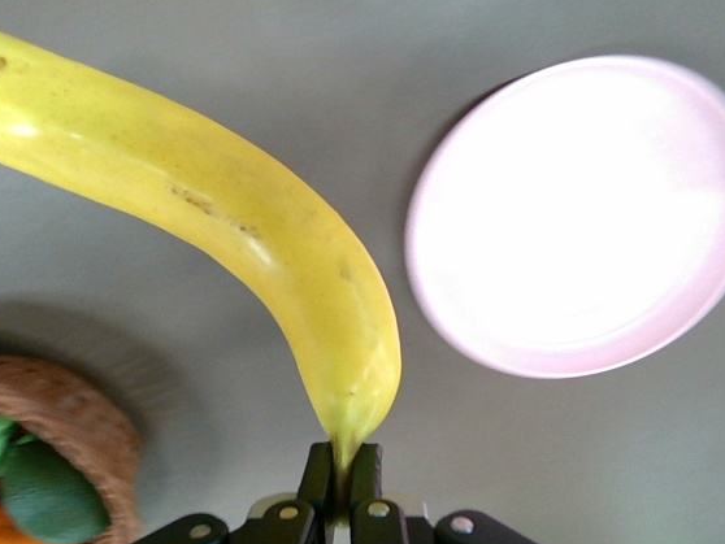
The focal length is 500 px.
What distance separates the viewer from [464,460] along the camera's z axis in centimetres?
39.9

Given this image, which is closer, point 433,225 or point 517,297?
point 433,225

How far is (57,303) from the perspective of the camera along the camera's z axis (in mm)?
357

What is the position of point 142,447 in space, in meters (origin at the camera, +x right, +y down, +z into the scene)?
(-0.180, 0.144, 0.412)

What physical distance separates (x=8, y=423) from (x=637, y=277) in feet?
1.449

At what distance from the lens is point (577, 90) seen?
266 millimetres

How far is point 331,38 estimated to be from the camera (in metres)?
0.274

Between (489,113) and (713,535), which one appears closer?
(489,113)

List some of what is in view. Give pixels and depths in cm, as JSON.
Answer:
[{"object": "pink plate", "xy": [584, 221], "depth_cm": 30.4}, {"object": "banana", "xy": [207, 216], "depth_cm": 15.5}]

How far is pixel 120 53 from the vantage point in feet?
0.934

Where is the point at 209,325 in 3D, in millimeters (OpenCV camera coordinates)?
(-107, 38, 357)

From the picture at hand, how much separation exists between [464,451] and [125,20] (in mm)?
368

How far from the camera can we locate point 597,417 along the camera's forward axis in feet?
1.224

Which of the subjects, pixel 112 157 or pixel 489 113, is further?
pixel 489 113

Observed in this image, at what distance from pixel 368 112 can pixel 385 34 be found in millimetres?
41

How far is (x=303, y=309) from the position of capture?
0.156 meters

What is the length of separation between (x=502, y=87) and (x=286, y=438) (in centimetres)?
29.8

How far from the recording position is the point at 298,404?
0.384 meters
